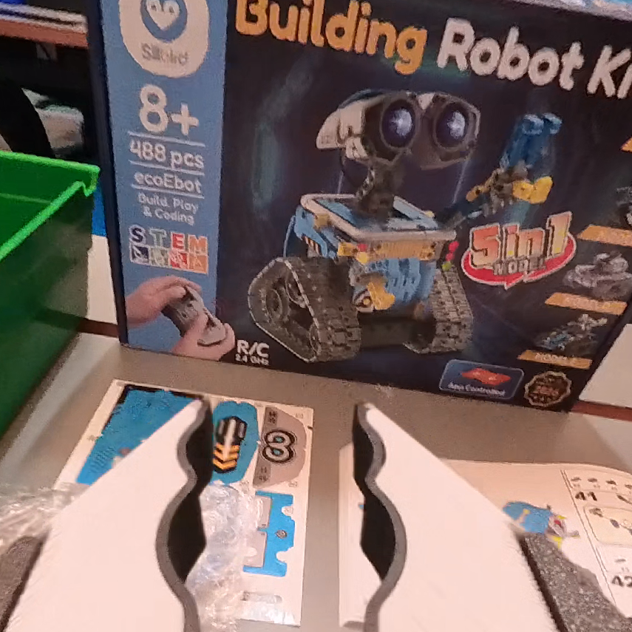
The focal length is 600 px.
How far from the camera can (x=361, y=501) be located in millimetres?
310

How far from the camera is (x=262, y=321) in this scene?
0.401 m

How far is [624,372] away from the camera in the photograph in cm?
50.1

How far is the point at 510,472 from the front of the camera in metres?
0.348

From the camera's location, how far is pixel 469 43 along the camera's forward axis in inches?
12.57

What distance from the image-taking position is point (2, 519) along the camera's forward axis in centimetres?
20.7

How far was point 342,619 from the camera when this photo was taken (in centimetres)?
24.0

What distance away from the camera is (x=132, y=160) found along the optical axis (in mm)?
353

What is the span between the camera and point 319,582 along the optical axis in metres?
0.257
